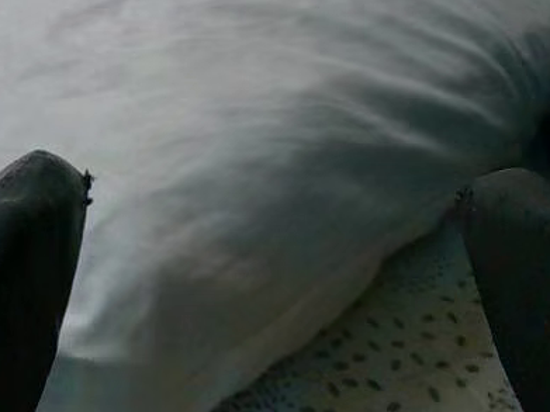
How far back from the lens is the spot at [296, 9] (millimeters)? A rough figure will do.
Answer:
291 mm
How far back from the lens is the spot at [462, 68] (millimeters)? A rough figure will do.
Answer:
330 mm
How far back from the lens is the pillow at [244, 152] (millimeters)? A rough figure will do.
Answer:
213 mm
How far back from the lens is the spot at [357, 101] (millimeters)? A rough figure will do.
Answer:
256 mm
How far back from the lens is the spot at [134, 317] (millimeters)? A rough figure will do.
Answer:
166 mm
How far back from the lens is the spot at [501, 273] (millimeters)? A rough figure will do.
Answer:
94 mm
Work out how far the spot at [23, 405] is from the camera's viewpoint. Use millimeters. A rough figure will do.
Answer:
74 mm
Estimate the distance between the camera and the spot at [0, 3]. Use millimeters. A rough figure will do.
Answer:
283 mm
